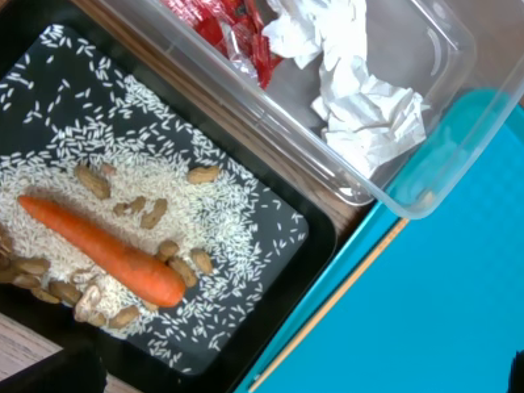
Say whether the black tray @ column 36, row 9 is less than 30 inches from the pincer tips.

yes

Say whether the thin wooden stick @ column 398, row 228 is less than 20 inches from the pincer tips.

yes

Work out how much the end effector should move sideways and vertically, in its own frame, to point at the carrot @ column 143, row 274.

4.6 inches left, 4.0 inches down

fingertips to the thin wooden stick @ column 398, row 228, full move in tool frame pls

3.2 inches right, 4.3 inches down, 10.7 inches forward

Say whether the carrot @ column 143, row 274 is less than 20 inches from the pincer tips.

yes

